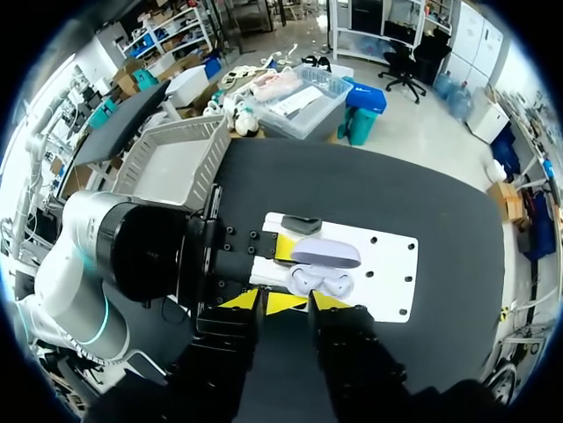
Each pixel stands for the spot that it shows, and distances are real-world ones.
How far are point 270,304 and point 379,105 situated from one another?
1315 millimetres

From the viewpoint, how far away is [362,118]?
102.6 centimetres

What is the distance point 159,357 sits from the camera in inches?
10.67

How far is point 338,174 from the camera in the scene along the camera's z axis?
36.5 cm

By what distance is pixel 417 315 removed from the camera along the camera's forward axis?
0.251 m

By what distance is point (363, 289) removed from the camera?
0.916 feet

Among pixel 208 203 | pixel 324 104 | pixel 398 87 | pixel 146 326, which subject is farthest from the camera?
pixel 398 87

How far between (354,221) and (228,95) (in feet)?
3.094

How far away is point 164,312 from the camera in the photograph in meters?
0.309

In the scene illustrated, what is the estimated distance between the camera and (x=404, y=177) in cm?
34.5

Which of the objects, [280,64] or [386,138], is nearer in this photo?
[280,64]

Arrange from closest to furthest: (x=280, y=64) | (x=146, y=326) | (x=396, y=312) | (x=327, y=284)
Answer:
1. (x=327, y=284)
2. (x=396, y=312)
3. (x=146, y=326)
4. (x=280, y=64)

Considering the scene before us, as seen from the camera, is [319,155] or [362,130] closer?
[319,155]

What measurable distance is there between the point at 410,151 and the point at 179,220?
170.2 cm

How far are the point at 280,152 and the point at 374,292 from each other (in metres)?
0.348

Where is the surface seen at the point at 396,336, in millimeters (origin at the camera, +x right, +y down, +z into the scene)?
(202, 209, 245)

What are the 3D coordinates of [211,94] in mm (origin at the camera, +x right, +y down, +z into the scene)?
(-634, -1085, 1230)

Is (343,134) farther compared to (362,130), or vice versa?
(343,134)

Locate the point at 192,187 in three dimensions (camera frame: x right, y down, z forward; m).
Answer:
(-0.175, -0.064, 0.313)

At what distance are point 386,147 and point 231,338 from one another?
1607mm

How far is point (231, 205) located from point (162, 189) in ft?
0.784

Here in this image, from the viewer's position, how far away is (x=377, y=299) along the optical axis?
27.0 cm

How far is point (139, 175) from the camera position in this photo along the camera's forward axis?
449 mm
